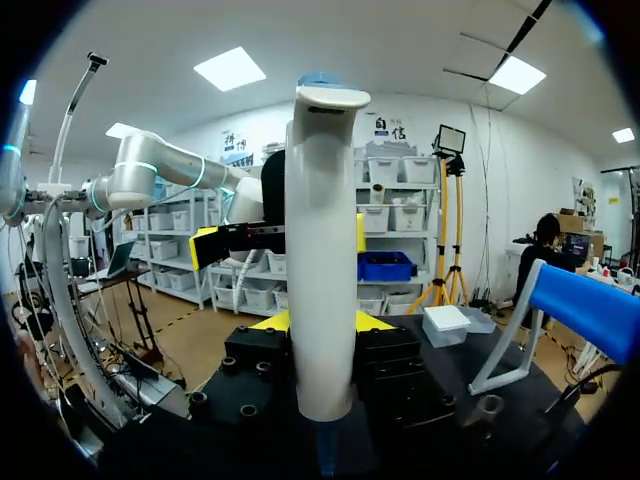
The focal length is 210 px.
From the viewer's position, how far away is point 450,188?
2035 mm

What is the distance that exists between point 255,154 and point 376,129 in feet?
4.974

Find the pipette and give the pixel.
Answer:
(322, 261)

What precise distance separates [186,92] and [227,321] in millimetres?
2742

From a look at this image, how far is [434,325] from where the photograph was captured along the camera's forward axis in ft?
1.494

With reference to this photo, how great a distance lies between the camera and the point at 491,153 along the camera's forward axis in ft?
6.274

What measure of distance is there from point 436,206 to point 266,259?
1.848m

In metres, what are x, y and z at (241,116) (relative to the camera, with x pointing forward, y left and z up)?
(2.468, 1.156, 1.636)

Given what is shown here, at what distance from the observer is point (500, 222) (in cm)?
196.1

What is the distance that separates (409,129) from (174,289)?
12.122ft

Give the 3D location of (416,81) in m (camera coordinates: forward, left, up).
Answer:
(1.749, -1.038, 1.707)

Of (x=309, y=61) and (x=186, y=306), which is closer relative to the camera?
(x=309, y=61)

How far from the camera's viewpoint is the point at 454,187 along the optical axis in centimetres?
202.4

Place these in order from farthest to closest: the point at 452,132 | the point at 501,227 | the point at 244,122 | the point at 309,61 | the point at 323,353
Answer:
1. the point at 244,122
2. the point at 501,227
3. the point at 309,61
4. the point at 452,132
5. the point at 323,353

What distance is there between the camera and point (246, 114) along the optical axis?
8.047ft

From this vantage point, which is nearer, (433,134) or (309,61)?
(309,61)

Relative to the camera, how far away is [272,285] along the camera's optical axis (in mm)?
2234

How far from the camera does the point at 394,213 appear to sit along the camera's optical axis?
1.717m
